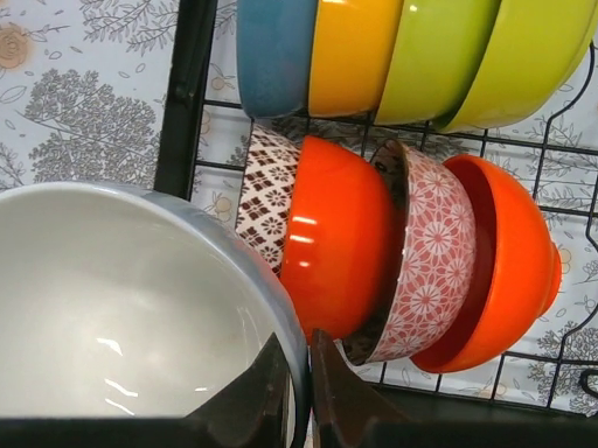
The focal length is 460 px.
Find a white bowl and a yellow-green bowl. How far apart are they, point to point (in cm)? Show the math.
White bowl: pixel (88, 300), depth: about 16.6 cm
Yellow-green bowl: pixel (443, 33), depth: about 19.0 cm
Offset in the image plane: about 17.6 cm
Depth offset = 19.0 - 16.6 = 2.4 cm
Distance = sqrt(offset in the image plane^2 + depth offset^2) = sqrt(17.6^2 + 2.4^2) = 17.8 cm
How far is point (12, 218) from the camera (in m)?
0.126
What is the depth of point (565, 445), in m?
0.033
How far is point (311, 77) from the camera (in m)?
0.209
